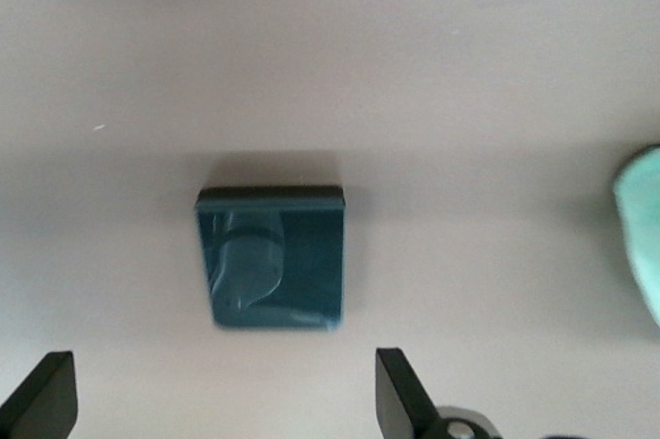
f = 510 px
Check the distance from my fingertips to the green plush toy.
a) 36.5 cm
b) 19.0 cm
b
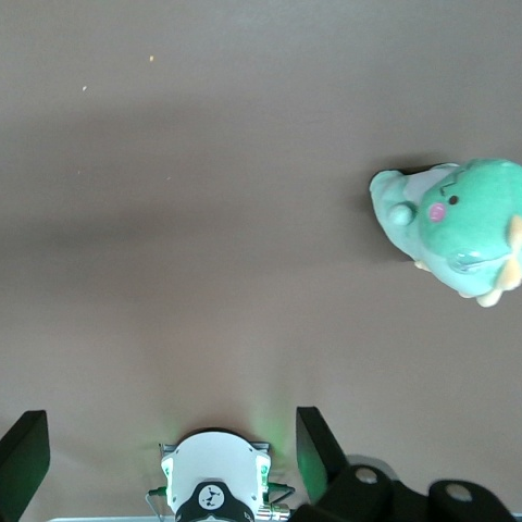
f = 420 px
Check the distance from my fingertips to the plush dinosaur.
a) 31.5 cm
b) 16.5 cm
a
